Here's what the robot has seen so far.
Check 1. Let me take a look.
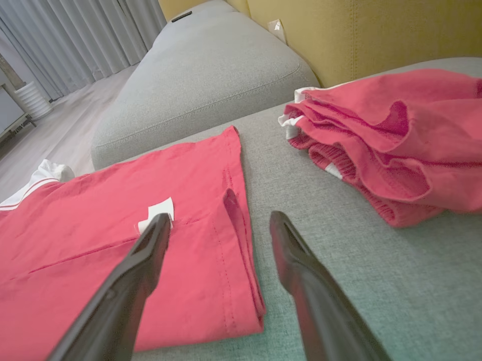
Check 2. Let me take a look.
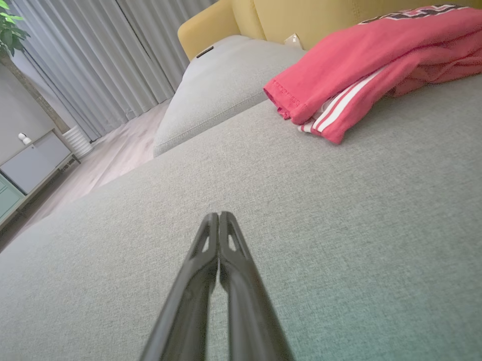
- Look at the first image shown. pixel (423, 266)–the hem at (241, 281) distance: 3.9 inches
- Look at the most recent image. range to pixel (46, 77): 133.1 inches
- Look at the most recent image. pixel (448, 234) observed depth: 5.9 inches
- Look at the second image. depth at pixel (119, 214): 12.6 inches
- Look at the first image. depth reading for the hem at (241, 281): 5.4 inches
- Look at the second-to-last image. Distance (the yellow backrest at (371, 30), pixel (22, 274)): 22.3 inches
